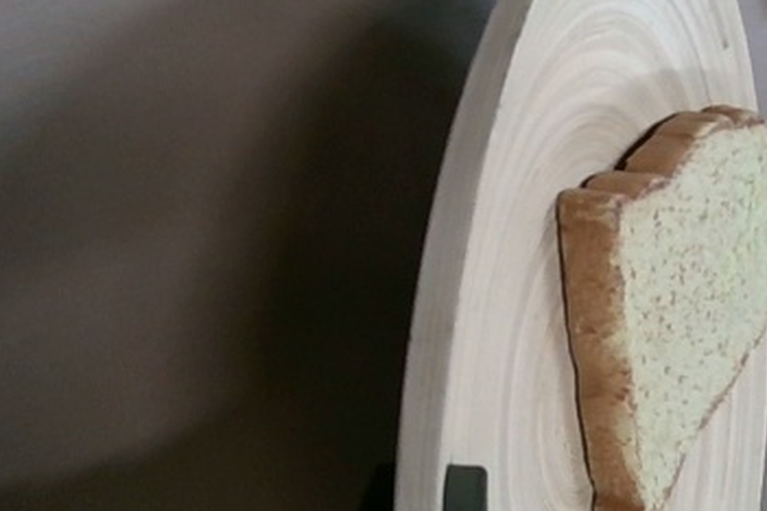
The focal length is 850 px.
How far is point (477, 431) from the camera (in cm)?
18.1
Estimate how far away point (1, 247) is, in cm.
15.9
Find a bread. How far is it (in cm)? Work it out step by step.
Position in the image: (674, 234)
Edges: (668, 119), (668, 492)
Span in the image = 492 - 119 = 373 px
Physical span ~ 10.8 cm
Depth = focal length * physical span / span in the image = 850 * 10.8 / 373 = 24.6 cm
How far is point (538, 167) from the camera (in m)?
0.201
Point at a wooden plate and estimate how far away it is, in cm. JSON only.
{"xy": [615, 31], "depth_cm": 22.4}
